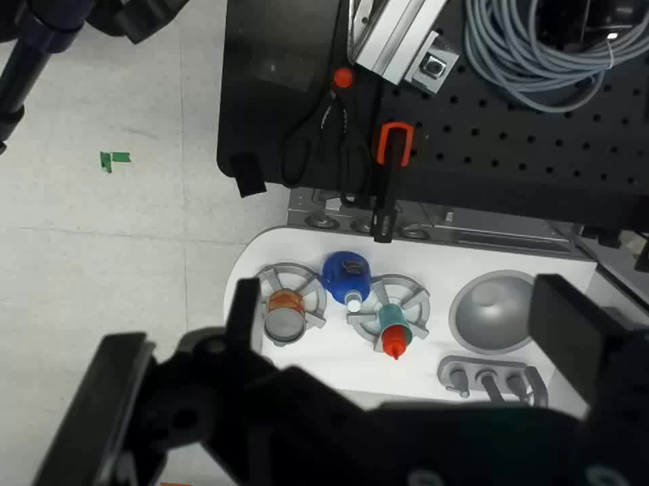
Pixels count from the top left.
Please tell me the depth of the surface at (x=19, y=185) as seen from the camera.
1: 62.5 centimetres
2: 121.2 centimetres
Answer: 2: 121.2 centimetres
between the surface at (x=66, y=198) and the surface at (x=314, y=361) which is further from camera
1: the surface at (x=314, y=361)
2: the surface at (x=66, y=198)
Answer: 2: the surface at (x=66, y=198)
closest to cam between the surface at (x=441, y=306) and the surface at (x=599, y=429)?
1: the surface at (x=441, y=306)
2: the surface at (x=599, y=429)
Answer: 2: the surface at (x=599, y=429)
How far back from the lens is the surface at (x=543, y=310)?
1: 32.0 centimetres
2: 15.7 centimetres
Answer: 2: 15.7 centimetres
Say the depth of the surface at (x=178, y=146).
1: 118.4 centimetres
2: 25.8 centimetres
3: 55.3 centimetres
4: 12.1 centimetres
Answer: 1: 118.4 centimetres
